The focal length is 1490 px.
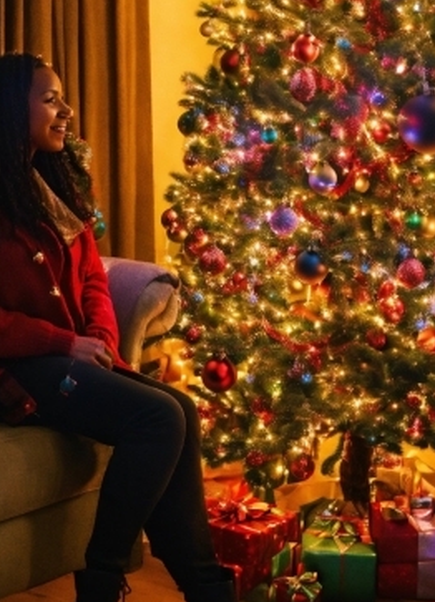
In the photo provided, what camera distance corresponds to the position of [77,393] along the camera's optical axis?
3.20m

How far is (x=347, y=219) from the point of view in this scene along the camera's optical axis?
3.71 metres

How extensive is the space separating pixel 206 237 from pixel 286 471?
2.07 ft

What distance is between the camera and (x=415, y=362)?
12.2 ft

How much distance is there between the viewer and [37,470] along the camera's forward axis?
3192 millimetres

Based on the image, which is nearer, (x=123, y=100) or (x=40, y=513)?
(x=40, y=513)

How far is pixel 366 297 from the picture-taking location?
3.76 metres

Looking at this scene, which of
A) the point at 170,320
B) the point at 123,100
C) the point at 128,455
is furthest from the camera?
the point at 123,100

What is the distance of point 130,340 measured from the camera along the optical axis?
363cm

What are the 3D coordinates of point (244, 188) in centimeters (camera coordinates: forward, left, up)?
(379, -7, 29)

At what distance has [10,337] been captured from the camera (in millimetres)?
3183

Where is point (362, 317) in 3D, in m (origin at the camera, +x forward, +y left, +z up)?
(3.77, -0.37, -0.04)

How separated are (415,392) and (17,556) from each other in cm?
112

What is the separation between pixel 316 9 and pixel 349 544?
134cm

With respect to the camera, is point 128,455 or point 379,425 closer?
point 128,455

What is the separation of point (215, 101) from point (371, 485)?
113 centimetres

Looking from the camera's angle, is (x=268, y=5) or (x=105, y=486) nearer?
(x=105, y=486)

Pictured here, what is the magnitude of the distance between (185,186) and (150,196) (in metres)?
0.80

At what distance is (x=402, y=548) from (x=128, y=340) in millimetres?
852

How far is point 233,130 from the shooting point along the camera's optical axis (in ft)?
12.4

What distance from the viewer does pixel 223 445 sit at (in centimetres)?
382

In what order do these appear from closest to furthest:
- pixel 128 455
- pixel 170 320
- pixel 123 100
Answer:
pixel 128 455
pixel 170 320
pixel 123 100

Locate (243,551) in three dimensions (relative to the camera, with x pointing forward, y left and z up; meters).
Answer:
(3.70, -0.06, -0.61)
